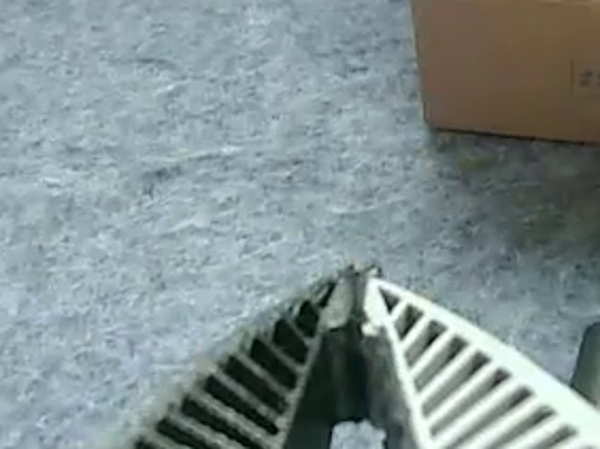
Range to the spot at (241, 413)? About 108 mm.
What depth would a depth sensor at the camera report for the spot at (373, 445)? About 192 mm.
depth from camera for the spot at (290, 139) About 230 mm.
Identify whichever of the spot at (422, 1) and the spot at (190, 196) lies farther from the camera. The spot at (190, 196).
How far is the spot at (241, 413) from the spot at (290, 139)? About 128 mm.
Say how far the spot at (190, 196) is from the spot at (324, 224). About 33 mm.
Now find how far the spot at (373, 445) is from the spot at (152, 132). About 94 mm.
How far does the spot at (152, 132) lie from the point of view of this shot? About 237 mm.
